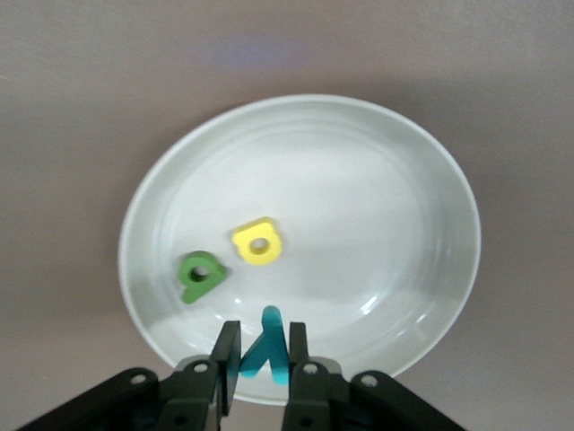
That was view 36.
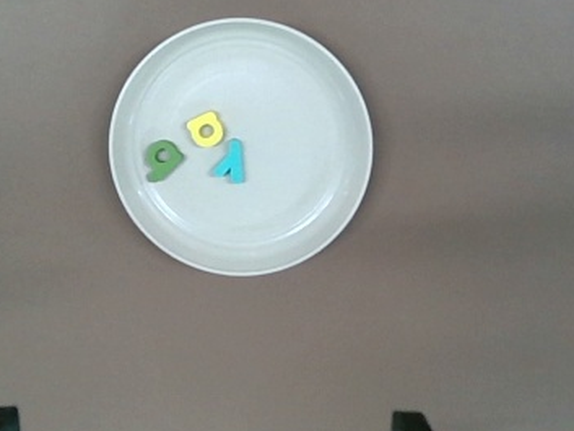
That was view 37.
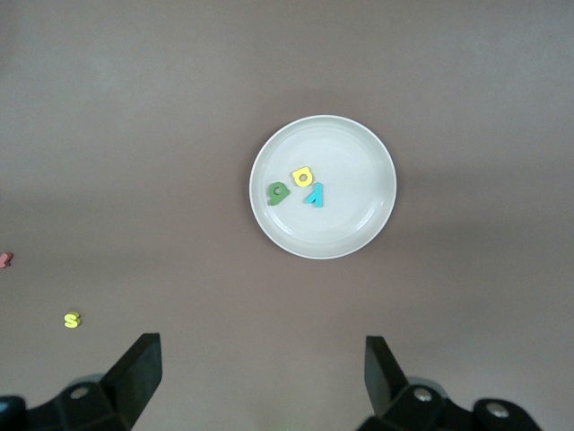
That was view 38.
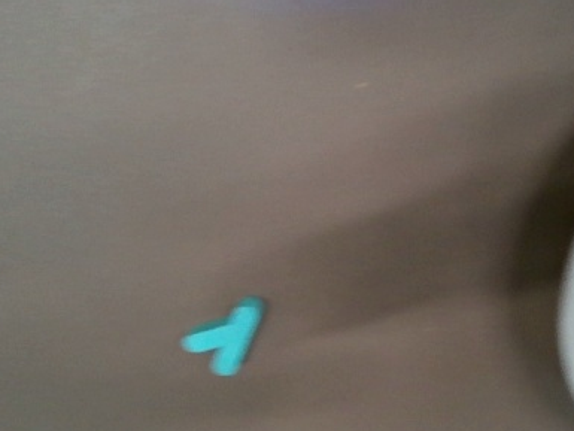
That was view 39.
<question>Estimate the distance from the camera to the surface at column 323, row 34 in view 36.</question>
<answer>About 0.168 m</answer>
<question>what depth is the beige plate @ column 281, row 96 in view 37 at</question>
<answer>About 0.479 m</answer>
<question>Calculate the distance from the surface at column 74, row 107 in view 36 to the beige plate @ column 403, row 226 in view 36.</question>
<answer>About 0.189 m</answer>
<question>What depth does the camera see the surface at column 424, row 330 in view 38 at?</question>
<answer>About 0.554 m</answer>
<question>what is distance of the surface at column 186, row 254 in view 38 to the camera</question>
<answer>About 0.523 m</answer>
